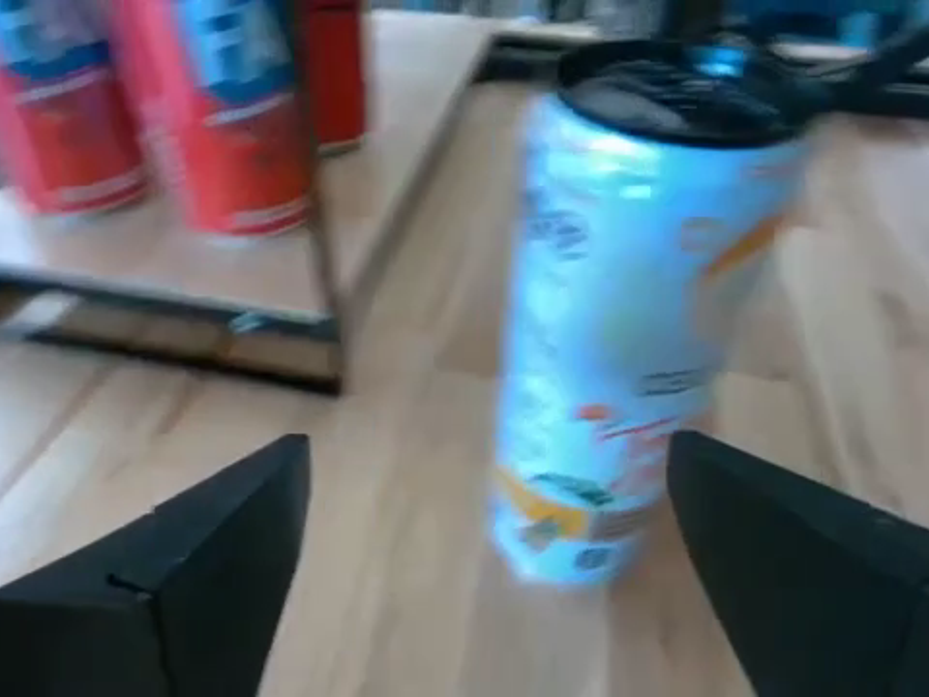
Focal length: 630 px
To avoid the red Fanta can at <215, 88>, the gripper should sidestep right.
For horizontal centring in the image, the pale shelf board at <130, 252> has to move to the right.
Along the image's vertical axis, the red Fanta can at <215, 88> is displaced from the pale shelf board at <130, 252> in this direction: up.
